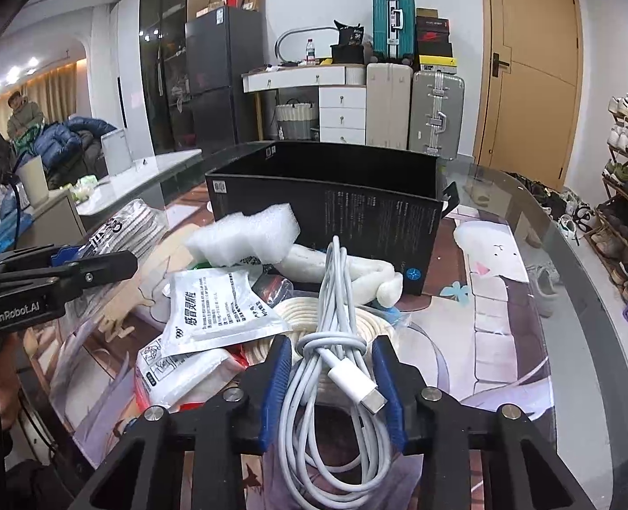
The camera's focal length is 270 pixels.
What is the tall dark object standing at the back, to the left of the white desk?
A refrigerator

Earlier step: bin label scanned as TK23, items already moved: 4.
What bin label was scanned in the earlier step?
The bin label was scanned as TK23.

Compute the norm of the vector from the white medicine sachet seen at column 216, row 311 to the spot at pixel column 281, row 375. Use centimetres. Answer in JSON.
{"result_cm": 6.6}

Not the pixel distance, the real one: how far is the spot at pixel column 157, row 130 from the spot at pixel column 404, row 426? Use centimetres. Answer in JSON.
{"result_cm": 331.4}

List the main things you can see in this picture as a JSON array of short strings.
["black open box", "coiled white cable", "white packets", "white foam piece", "gripper jaws", "glass-topped table", "suitcases", "refrigerator", "white drawers", "door", "shoe rack"]

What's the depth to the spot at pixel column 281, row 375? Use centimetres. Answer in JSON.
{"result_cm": 9.2}

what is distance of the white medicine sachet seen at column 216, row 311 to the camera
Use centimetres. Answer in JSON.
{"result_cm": 14.1}

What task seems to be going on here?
Picking up a coiled cable

